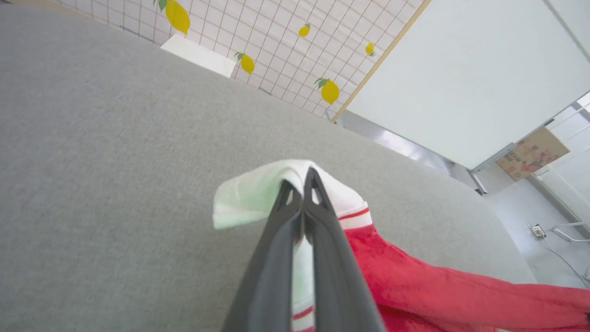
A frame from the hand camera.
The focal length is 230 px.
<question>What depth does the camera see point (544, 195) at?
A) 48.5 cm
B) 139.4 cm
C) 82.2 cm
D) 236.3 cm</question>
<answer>D)</answer>
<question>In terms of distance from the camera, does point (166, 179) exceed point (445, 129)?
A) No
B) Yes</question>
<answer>A)</answer>
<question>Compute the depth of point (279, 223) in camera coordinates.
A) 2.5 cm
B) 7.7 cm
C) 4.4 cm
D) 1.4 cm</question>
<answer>B)</answer>
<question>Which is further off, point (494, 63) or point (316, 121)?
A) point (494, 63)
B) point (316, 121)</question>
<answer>A)</answer>
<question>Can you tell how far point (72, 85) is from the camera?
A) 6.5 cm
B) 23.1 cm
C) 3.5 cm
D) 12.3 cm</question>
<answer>B)</answer>
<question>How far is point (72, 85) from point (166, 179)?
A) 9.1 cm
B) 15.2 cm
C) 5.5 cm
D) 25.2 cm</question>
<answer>B)</answer>
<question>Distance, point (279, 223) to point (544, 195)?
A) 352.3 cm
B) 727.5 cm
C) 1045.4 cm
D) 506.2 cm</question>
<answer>A)</answer>
